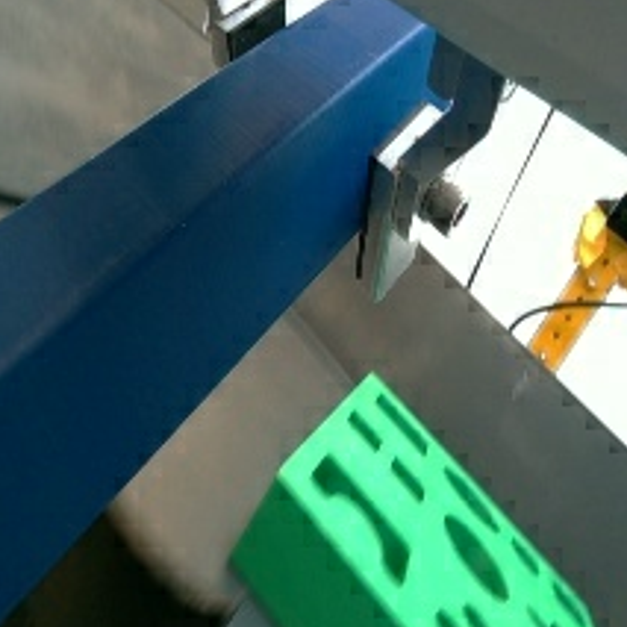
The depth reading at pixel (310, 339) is 55.7 cm.
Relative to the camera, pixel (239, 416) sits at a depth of 34.5 cm.
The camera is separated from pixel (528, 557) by 39.3 cm.
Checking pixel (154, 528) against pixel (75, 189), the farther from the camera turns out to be pixel (154, 528).
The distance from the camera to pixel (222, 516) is 26.3 cm.
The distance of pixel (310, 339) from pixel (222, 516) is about 30.4 cm.
